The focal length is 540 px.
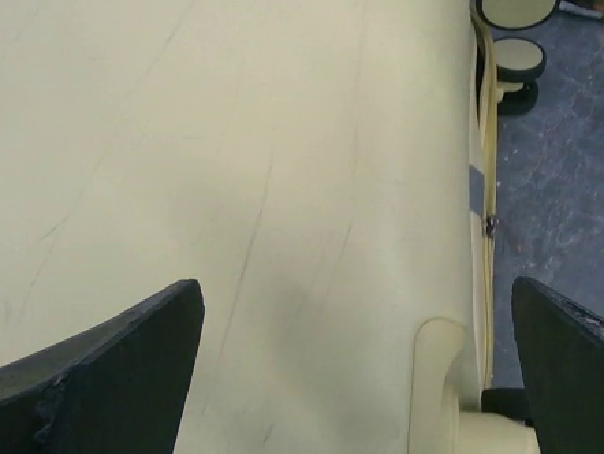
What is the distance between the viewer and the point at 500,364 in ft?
1.311

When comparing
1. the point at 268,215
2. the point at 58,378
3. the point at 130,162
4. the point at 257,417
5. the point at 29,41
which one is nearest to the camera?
the point at 58,378

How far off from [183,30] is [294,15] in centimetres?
5.9

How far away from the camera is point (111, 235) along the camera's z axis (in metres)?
0.249

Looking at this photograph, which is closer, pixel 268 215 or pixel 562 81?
pixel 268 215

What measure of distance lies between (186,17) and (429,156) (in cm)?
15.1

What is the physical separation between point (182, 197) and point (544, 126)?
0.359m

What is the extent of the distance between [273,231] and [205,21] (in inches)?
5.07

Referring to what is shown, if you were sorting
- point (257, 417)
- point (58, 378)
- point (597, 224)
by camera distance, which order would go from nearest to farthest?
point (58, 378) < point (257, 417) < point (597, 224)

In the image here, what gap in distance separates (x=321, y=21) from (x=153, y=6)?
9.5cm

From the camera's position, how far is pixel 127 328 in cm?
10.8

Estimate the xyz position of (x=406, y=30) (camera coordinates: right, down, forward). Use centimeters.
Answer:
(5.4, -10.1, 26.8)

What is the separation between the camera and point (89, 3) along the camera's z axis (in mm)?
309

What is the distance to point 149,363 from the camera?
11.5 cm

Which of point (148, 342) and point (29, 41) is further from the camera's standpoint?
point (29, 41)

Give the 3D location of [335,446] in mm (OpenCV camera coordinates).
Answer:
(13, 84, 205)

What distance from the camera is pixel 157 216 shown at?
0.812 ft

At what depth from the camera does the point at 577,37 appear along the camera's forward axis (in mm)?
493

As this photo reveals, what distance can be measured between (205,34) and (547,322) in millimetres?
233

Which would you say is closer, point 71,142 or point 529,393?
point 529,393

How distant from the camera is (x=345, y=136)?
0.246 m

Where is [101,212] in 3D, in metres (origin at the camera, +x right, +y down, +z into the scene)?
(-0.091, -0.007, 0.254)

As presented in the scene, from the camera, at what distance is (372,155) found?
0.242 metres
